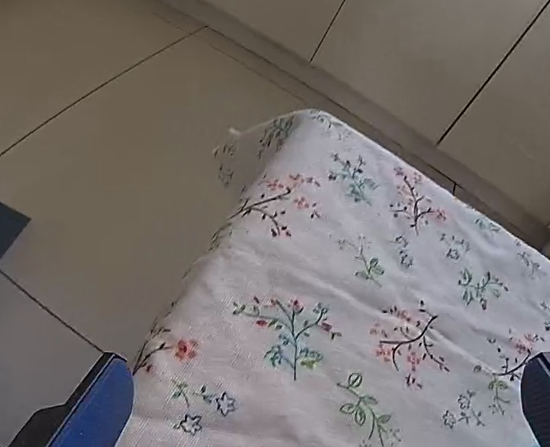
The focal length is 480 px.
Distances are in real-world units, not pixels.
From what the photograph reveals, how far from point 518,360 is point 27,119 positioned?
85.8cm

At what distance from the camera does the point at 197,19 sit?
1181 millimetres

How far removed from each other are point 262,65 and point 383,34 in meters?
0.32

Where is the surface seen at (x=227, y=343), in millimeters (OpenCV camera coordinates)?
(-23, 55, 219)

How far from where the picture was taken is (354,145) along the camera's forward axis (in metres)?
0.35

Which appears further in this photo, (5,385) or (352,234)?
(5,385)

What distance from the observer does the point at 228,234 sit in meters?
0.26

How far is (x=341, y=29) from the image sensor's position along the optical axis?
3.432 ft

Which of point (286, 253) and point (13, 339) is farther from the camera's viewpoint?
point (13, 339)

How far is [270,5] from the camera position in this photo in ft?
3.54

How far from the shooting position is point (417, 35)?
0.98 m

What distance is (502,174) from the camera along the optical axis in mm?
1082

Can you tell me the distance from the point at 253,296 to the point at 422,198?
0.555 feet

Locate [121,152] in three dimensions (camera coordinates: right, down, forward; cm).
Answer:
(-28.0, -12.7, 84.2)

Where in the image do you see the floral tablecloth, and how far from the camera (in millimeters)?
(312,307), 250 millimeters

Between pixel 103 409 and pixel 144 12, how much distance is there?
4.057 feet

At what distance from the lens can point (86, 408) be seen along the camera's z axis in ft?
0.30

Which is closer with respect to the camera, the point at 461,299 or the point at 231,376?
the point at 231,376
